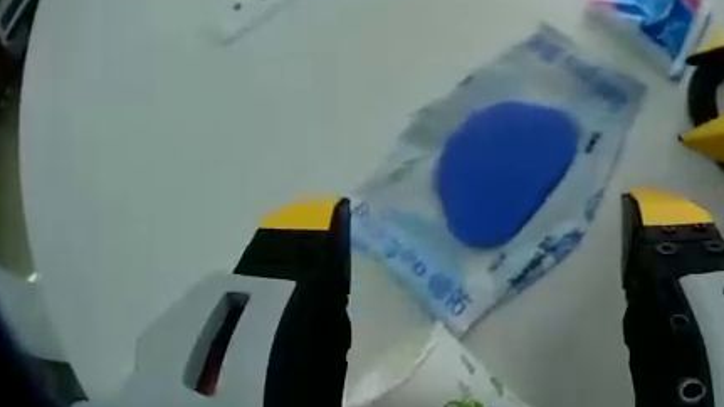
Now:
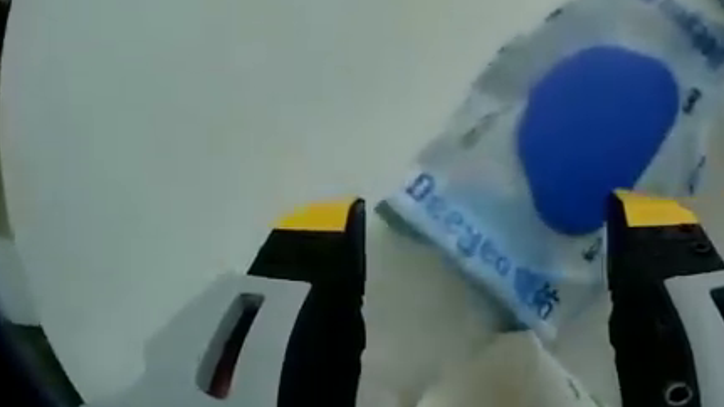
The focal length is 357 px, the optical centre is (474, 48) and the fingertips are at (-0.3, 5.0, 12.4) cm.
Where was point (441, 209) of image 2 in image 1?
[374, 227]
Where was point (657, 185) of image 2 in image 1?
[559, 214]
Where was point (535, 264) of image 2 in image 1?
[450, 271]
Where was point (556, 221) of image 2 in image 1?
[467, 237]
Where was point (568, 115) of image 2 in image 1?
[475, 158]
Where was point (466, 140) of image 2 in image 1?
[393, 178]
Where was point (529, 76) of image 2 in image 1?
[445, 130]
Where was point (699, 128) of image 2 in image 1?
[599, 165]
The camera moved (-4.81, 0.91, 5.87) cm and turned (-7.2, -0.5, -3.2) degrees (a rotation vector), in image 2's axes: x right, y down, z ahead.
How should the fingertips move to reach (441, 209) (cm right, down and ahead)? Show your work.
Same point in image 1: (374, 227)
Lens distortion: too large to triangulate
Estimated depth ~ 13.8 cm
Right of the camera ~ -1.4 cm
Down from the camera ~ 6.7 cm
From the fingertips = (right, down, depth) - fingertips = (-1.4, 6.7, 13.8) - (-0.3, 5.0, 12.4) = (-1.1, 1.7, 1.4) cm
Between the fingers? maybe
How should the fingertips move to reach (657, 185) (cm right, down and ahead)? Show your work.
Same point in image 1: (559, 214)
Lens distortion: too large to triangulate
Estimated depth ~ 16.5 cm
Right of the camera ~ 9.9 cm
Down from the camera ~ 7.4 cm
From the fingertips = (right, down, depth) - fingertips = (9.9, 7.4, 16.5) - (-0.3, 5.0, 12.4) = (10.2, 2.4, 4.1) cm
Between the fingers? no
